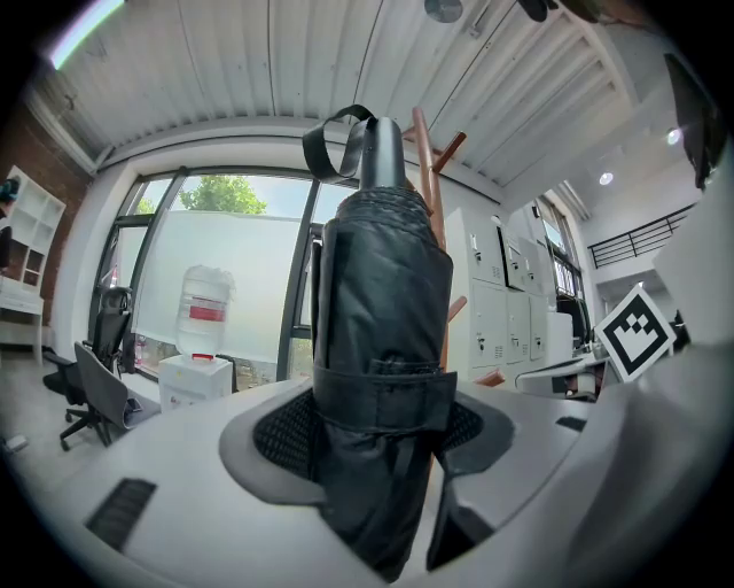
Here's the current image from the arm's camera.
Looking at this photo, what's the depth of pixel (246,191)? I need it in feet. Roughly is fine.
4 feet
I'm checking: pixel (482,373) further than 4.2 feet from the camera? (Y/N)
N
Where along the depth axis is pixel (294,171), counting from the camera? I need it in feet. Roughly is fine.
5 feet
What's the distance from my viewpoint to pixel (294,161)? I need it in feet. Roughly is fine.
4 feet
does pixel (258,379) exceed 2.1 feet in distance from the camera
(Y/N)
Y
